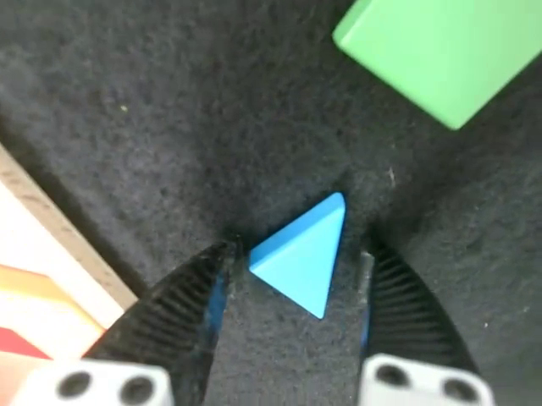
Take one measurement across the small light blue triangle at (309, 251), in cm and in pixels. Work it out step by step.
Real size ≈ 2.2 cm
Edges: (263, 241), (336, 257)
Apparent size = √((336 − 263)² + (257 − 241)²) = 75 px
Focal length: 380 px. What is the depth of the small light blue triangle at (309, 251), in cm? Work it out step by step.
Depth = focal length × real size ÷ apparent size = 380 × 2.2 ÷ 75 = 11.1 cm
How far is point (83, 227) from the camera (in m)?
0.111
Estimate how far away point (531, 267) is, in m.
0.130
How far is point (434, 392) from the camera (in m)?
0.071
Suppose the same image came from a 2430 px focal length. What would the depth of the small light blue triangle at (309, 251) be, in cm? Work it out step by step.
Depth = focal length × real size ÷ apparent size = 2430 × 2.2 ÷ 75 = 71.3 cm
